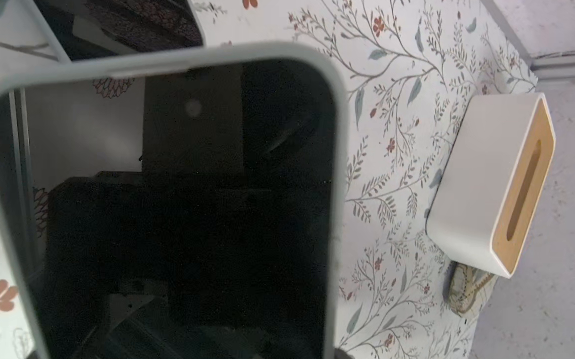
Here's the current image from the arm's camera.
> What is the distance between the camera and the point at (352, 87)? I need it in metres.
It's about 0.308 meters away.
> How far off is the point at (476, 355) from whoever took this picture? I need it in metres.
Approximately 0.727 meters.
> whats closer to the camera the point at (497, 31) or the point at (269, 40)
The point at (269, 40) is closest.
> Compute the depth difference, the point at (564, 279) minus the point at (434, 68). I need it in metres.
The point at (564, 279) is 0.276 meters farther back.
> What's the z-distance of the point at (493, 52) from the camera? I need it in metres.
The point at (493, 52) sits about 0.523 meters away.
